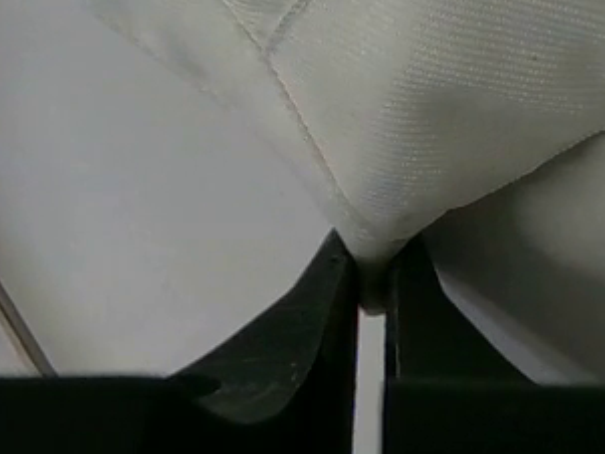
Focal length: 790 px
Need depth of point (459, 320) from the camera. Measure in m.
Depth: 0.096 metres.
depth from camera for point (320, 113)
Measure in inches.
5.0 inches from the camera.
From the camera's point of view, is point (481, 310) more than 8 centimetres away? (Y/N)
Y
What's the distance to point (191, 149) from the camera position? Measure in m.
0.211 metres from the camera.
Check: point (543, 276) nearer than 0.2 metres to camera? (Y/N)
Y
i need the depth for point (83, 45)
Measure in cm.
Roughly 24.1 centimetres from the viewpoint.
